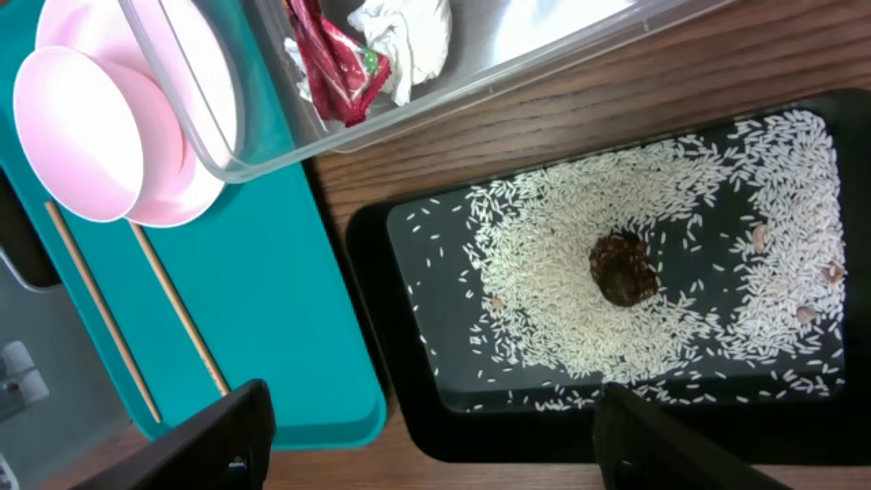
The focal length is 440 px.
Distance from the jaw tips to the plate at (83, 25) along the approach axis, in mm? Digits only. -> 290
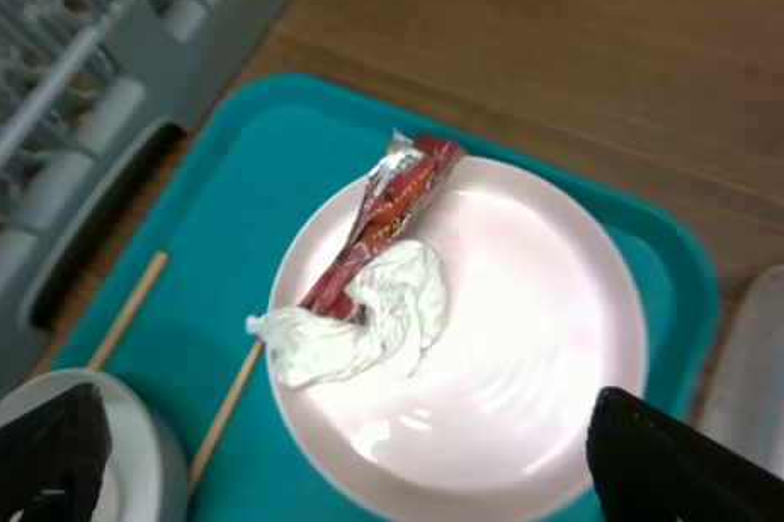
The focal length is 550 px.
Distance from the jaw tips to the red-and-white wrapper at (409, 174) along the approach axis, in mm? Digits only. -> 193
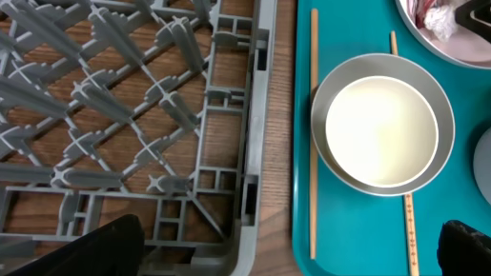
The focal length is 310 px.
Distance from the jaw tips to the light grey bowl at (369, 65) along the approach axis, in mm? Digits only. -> 186
